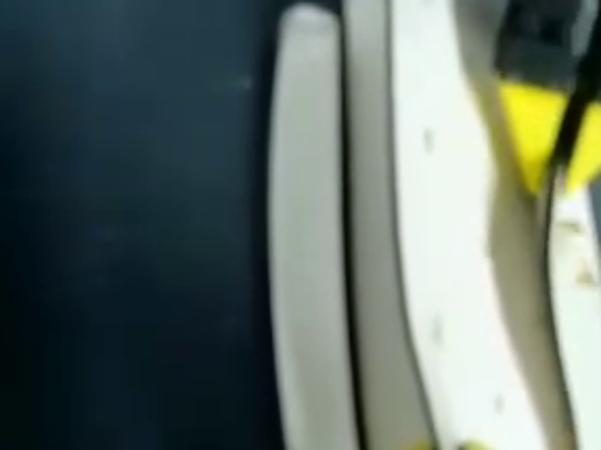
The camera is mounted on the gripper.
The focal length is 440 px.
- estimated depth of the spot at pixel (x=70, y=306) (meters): 0.10
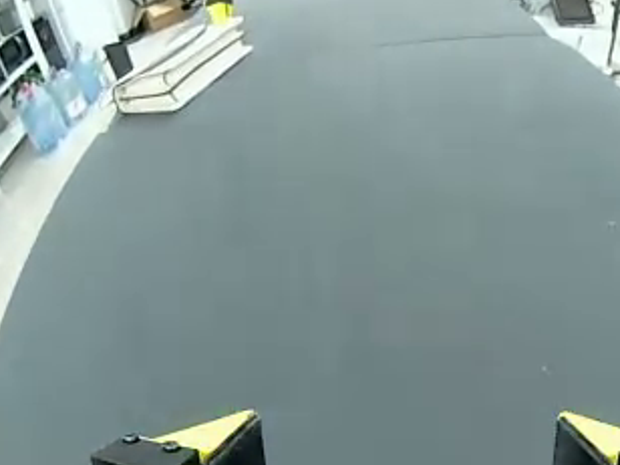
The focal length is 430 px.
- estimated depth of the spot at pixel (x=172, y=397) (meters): 0.25
